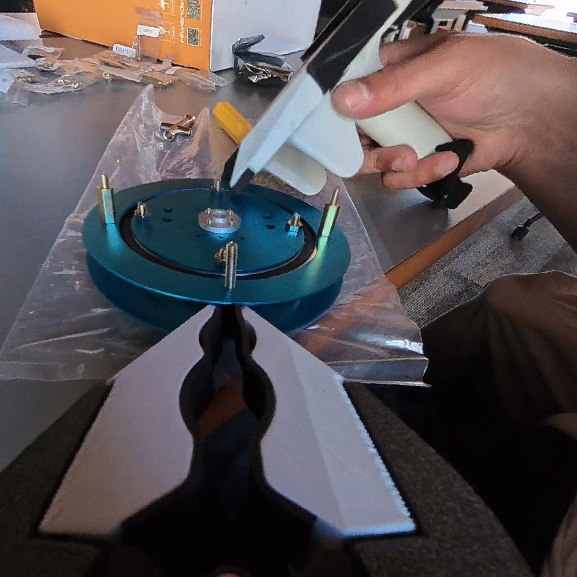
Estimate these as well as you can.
Please tell me the depth of the yellow-handled screwdriver seen at (230, 121) as seen from the camera.
(a) 0.356 meters (b) 0.725 meters
a
Is it the case that the surface at (22, 31) lies farther from the camera than the round blue metal disc seen at (172, 282)?
(a) No (b) Yes
b
Work out which of the surface at (242, 209) and the surface at (163, 63) is closer to the camera.
(a) the surface at (242, 209) (b) the surface at (163, 63)
a
What's the distance to the surface at (234, 485) from the camera position?
(a) 0.124 meters (b) 0.222 meters (c) 0.398 meters
a
Tell me the distance from the viewpoint to the surface at (573, 210).
(a) 0.158 meters (b) 0.299 meters
b
How far is the surface at (573, 210) from the round blue metal disc seen at (172, 282)?
(a) 0.597 meters (b) 2.709 meters (c) 1.272 meters (d) 0.280 meters
d
which is nearer, the surface at (19, 460) or the surface at (170, 346)
(a) the surface at (170, 346) (b) the surface at (19, 460)
b
